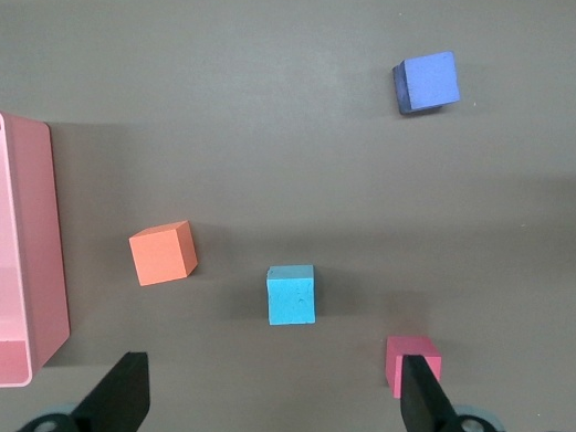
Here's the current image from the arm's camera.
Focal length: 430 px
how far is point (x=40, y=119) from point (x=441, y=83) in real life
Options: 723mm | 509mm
509mm
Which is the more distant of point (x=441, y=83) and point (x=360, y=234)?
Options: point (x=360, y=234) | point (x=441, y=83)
point (x=360, y=234)
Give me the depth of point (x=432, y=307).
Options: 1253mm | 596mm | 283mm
596mm
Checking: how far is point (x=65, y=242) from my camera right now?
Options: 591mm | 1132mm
591mm
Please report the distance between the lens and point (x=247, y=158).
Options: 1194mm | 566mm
566mm
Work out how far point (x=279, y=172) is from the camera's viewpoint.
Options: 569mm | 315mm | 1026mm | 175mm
569mm
